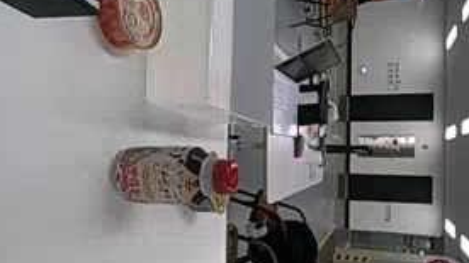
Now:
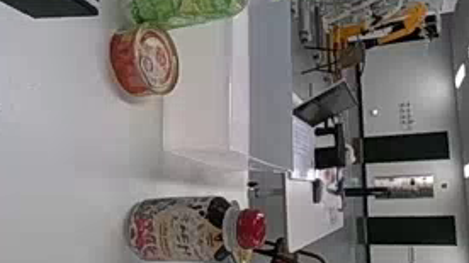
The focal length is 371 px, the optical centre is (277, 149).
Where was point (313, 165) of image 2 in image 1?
[295, 121]
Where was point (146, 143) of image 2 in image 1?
[131, 95]
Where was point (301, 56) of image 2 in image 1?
[292, 8]
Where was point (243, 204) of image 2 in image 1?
[222, 155]
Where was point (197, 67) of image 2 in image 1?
[180, 23]
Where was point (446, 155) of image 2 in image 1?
[429, 116]
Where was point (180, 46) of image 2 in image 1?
[163, 2]
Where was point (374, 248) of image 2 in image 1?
[353, 204]
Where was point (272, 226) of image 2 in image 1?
[251, 177]
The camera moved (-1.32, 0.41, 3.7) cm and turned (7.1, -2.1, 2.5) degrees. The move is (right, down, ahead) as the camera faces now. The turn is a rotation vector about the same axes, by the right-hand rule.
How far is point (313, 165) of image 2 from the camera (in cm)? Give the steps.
In image 1: (295, 121)
Lens distortion: small
Corrected for the turn = (295, 121) rotated by (-7.1, 2.1, -2.5) degrees = (308, 166)
Shift in x = 308 − 313 = -5 px, too small to triangulate
Depth ≈ 161.2 cm
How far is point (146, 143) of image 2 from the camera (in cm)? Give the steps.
In image 1: (131, 95)
Lens distortion: small
Corrected for the turn = (131, 95) rotated by (-7.1, 2.1, -2.5) degrees = (147, 148)
Shift in y = 148 − 143 = 5 px, too small to triangulate
Depth ≈ 41.1 cm
